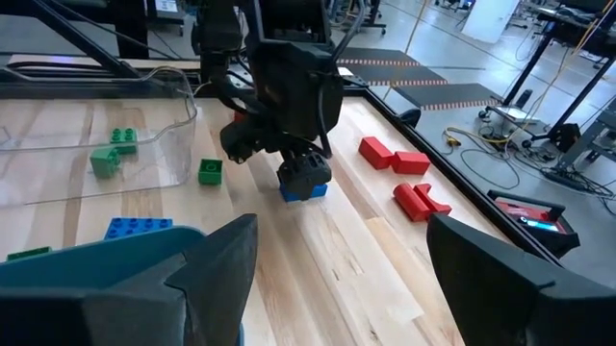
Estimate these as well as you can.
| measured depth of the surface at column 212, row 294 | 7 cm |
| viewer distance to the surface at column 308, row 308 | 34 cm |
| the surface at column 595, row 244 z distance from camera | 200 cm |
